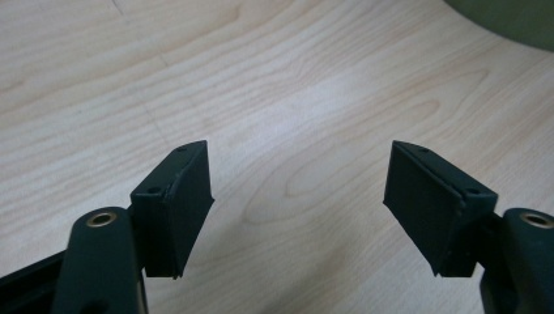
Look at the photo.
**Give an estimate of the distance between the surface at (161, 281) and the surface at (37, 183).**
0.072 m.

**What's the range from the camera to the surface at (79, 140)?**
0.133 m.

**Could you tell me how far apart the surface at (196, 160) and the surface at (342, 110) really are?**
0.091 m.

